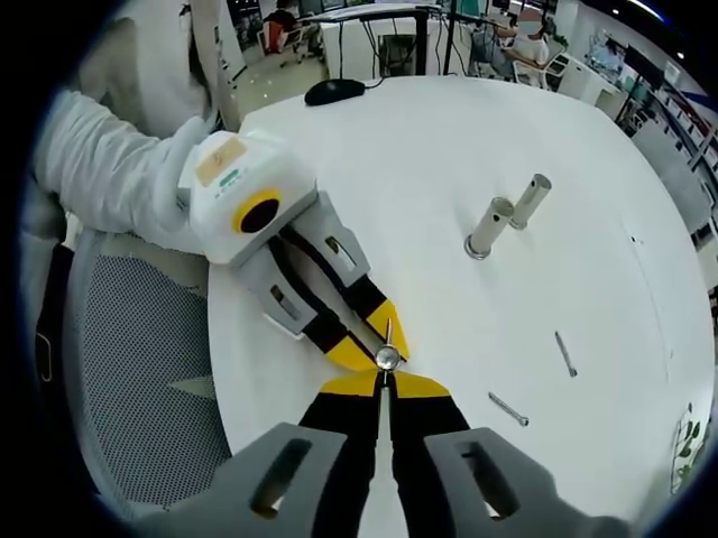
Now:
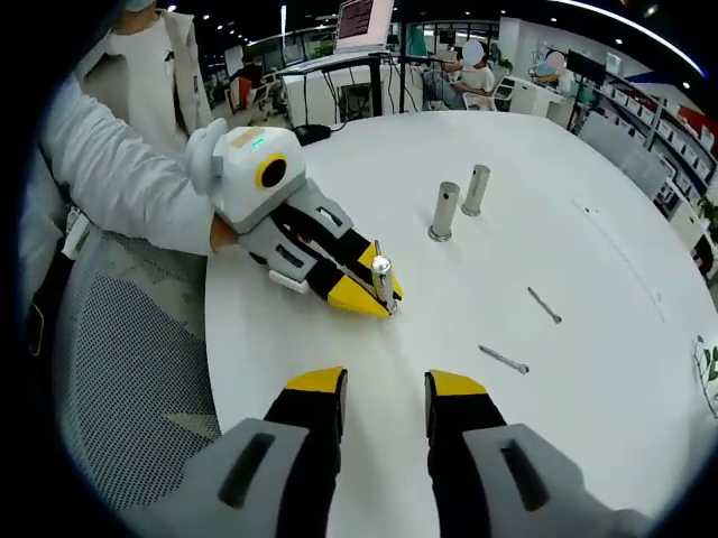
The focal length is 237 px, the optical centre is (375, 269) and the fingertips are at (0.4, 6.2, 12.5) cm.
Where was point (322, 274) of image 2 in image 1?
[322, 328]
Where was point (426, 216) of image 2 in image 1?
[466, 223]
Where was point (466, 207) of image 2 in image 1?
[513, 220]
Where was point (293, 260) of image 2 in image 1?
[289, 308]
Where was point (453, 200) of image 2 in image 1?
[504, 222]
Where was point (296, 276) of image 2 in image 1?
[292, 327]
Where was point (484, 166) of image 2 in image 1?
[544, 177]
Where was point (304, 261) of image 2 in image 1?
[302, 312]
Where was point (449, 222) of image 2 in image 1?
[491, 241]
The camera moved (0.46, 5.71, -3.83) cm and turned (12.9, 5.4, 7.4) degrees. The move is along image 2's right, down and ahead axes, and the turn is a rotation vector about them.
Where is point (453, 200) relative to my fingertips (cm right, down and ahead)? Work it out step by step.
Same point in image 1: (504, 222)
Lens distortion: noticeable, but triangulation still works here
With the camera's turn undone = (504, 222) rotated by (-12.9, -5.4, -7.4) degrees = (470, 263)
Shift in y = 263 - 200 = 63 px
Pixels from centre = 263 - 269 = -6 px
Depth = (focal length * move down - pixels from centre * move ahead) / shift = (237 * 5.71 - (-6) * (-3.83)) / 63 = (1353.27 - 22.98) / 63 = 1330.29 / 63 = 21.1 cm
Right of the camera ~ 7.5 cm
Down from the camera ~ -6.6 cm
From the fingertips = (right, down, depth) - fingertips = (7.5, -6.6, 21.1) - (0.4, 6.2, 12.5) = (7.1, -12.8, 8.6) cm
Between the fingers? no
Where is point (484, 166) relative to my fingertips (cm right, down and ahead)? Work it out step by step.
Same point in image 1: (544, 177)
Lens distortion: too large to triangulate
Estimated depth ~ 23.1 cm
Right of the camera ~ 12.4 cm
Down from the camera ~ -11.7 cm
From the fingertips = (right, down, depth) - fingertips = (12.4, -11.7, 23.1) - (0.4, 6.2, 12.5) = (12.0, -17.9, 10.6) cm
Between the fingers? no
